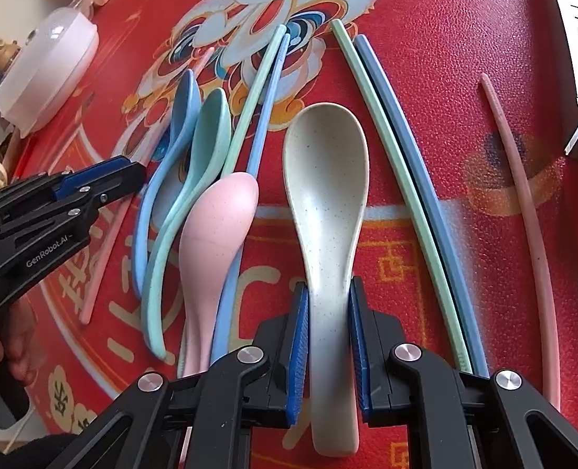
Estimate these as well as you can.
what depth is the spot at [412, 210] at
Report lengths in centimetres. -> about 12.2 cm
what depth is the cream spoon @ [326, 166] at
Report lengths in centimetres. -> about 13.5 cm
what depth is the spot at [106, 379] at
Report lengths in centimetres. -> about 17.4 cm
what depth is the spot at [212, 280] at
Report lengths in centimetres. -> about 13.8 cm
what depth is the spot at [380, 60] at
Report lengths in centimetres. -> about 15.7 cm
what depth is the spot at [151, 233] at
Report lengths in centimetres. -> about 18.8 cm
